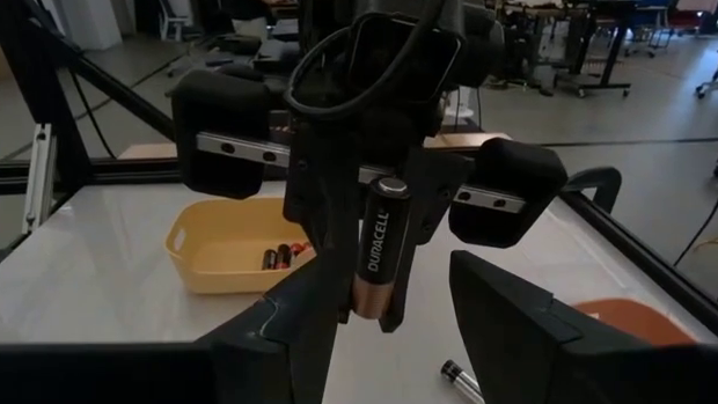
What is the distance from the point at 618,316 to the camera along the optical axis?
1.001 feet

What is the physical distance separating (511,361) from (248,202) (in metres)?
0.399

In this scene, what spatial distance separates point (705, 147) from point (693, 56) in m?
3.121

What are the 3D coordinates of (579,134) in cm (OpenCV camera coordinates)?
(188.5, -57.4, 319.9)

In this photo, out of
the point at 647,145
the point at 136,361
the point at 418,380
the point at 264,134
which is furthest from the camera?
the point at 647,145

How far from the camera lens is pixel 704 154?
112.60 inches

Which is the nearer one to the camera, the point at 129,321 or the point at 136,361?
the point at 136,361

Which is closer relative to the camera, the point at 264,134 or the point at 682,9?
the point at 264,134

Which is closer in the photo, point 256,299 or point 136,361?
point 136,361

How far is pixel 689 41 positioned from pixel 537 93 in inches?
93.86

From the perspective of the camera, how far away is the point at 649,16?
460.3 centimetres

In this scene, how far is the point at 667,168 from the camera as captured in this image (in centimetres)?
265.0

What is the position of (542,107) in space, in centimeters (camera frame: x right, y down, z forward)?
(189.9, -98.2, 388.0)

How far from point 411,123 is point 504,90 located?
4753 mm

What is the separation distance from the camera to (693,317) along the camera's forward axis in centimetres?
36.2

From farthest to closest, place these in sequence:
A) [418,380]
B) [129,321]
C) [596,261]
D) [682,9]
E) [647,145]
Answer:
[682,9]
[647,145]
[596,261]
[129,321]
[418,380]

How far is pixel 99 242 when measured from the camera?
457mm

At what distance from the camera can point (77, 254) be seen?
437 mm

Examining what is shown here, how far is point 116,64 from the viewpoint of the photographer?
13.599 ft

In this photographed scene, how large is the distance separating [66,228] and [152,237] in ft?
0.399

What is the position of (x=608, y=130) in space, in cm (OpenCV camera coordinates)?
(220.9, -63.5, 330.8)

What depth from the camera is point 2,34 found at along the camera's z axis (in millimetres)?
449

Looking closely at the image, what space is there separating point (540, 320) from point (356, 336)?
29.7 centimetres
